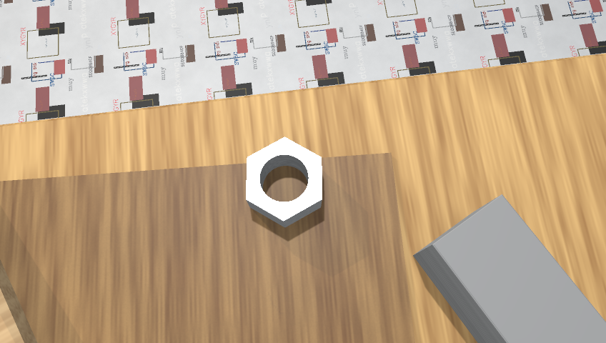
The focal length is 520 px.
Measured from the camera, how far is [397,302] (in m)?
0.223

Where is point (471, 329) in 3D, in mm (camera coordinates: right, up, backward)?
(70, -66, -218)

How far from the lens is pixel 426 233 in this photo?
0.234 m

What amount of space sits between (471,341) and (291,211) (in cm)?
9.5

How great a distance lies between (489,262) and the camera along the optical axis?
0.634 feet

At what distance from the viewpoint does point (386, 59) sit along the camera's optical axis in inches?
37.66

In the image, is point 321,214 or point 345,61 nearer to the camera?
point 321,214

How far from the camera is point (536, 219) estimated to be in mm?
235

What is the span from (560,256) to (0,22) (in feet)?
3.493

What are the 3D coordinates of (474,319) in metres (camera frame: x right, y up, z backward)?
(0.067, -0.058, -0.205)

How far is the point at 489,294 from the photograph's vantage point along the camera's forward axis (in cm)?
19.0

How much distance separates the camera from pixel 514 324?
0.614ft

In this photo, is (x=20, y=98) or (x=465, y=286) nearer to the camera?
(x=465, y=286)

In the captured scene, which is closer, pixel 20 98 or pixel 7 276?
pixel 7 276

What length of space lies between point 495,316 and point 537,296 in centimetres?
1.7

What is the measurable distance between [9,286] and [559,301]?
0.222 metres

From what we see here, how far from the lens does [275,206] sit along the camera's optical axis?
217 millimetres
